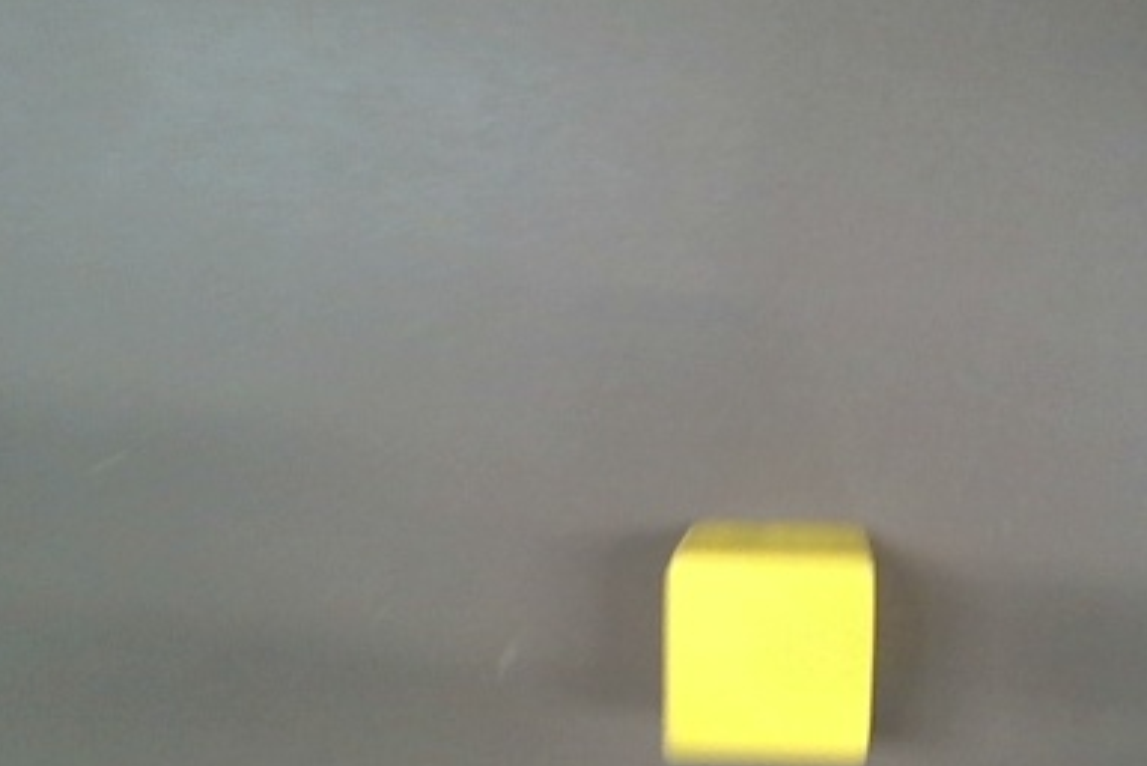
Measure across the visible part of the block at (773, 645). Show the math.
Physical size ≈ 4.8 cm
Edges: (665, 645), (871, 645)
Size in the image = 871 − 665 = 206 px
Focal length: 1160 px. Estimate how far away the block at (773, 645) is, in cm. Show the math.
Depth = focal length × physical size / size in the image = 1160 × 4.8 / 206 = 27.0 cm
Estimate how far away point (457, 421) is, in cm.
32.5
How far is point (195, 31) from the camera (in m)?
0.32
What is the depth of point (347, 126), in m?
0.32
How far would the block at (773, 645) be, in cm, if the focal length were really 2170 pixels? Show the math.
Depth = focal length × physical size / size in the image = 2170 × 4.8 / 206 = 50.6 cm
